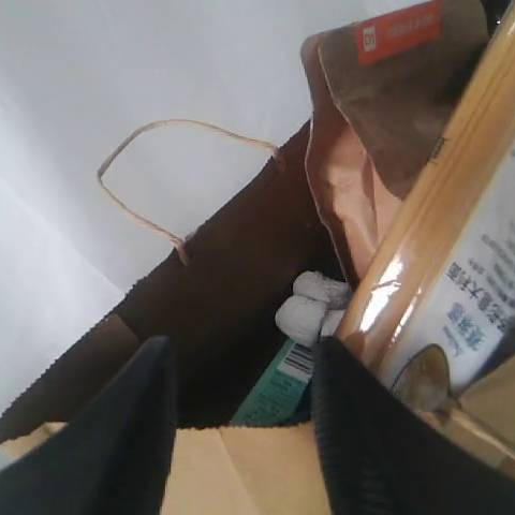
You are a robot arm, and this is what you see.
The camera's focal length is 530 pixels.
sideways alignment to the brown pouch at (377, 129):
Right by 2 inches.
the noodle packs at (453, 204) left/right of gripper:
Right.
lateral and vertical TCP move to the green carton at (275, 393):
Right by 1 inch and down by 4 inches.
